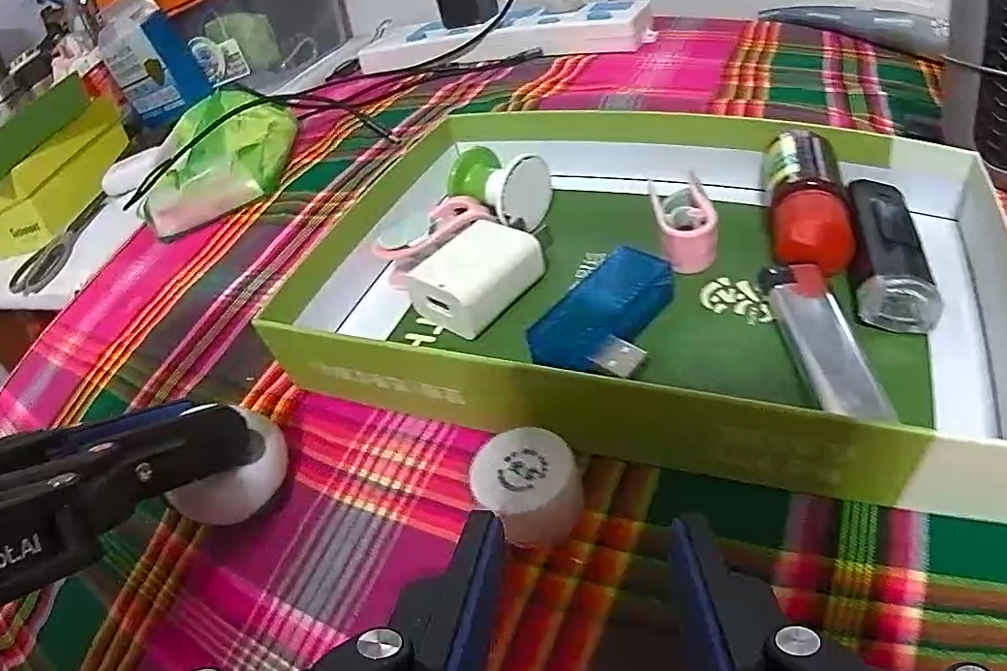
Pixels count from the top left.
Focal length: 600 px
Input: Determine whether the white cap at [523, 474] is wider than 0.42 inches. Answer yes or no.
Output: yes
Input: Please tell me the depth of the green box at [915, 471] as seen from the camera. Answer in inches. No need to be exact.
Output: Relative to the camera, the green box at [915, 471] sits at a depth of 5 inches.
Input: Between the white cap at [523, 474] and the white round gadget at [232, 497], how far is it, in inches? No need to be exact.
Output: The distance separating the white round gadget at [232, 497] and the white cap at [523, 474] is roughly 4 inches.
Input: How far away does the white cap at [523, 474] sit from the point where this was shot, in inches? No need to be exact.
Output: The image puts the white cap at [523, 474] at a depth of 6 inches.
